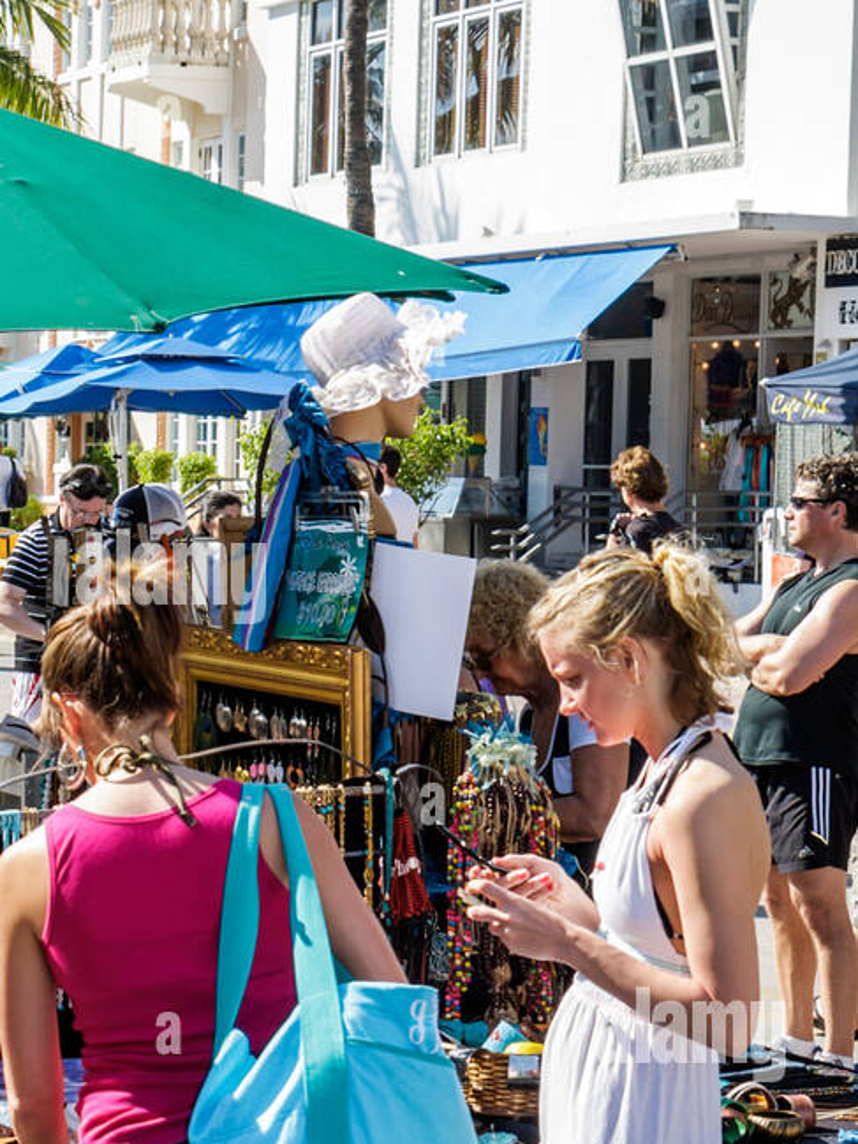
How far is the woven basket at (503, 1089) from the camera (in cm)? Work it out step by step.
Edges: (462, 1083), (538, 1083)
True size ≈ 15.2 cm
Apparent size = 538 - 462 = 76 px
Focal length ≈ 2190 px
Depth = focal length * true size / apparent size = 2190 * 15.2 / 76 = 438.0 cm
